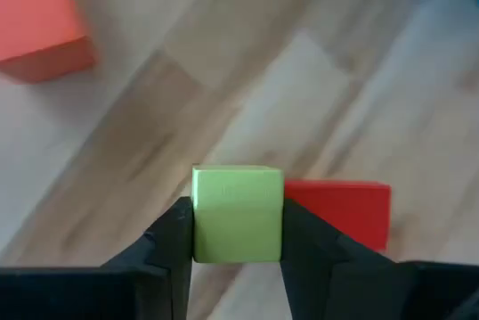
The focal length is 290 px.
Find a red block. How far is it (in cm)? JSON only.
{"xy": [350, 203], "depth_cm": 12.2}
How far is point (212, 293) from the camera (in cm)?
13.1
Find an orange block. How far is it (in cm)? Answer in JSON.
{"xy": [31, 43], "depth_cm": 8.1}
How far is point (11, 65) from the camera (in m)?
0.085
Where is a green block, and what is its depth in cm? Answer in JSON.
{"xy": [237, 195], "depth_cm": 8.9}
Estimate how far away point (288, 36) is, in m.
0.130
